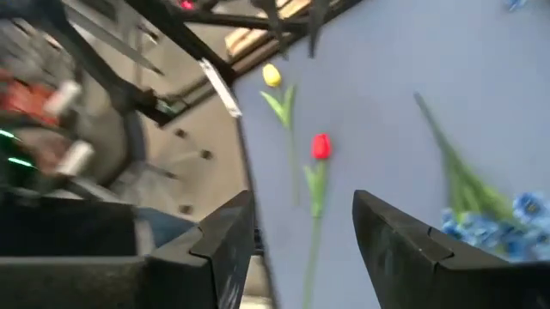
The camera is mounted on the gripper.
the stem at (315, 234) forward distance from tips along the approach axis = 32 cm
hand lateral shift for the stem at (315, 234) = 6 cm to the right
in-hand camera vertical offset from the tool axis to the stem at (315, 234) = 25 cm down
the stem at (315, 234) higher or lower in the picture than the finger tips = lower
